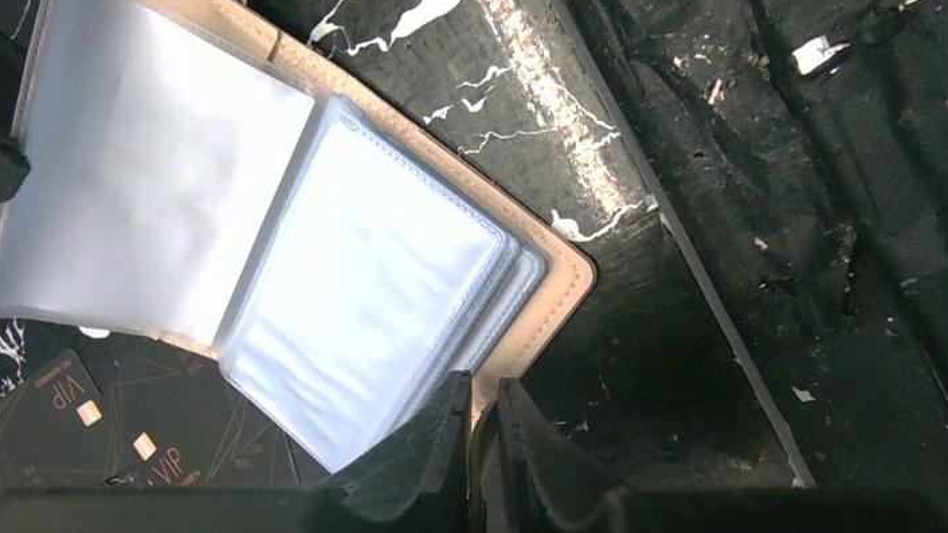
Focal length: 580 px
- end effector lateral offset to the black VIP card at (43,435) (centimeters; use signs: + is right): -20.0
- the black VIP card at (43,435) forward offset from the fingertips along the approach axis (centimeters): 4.3
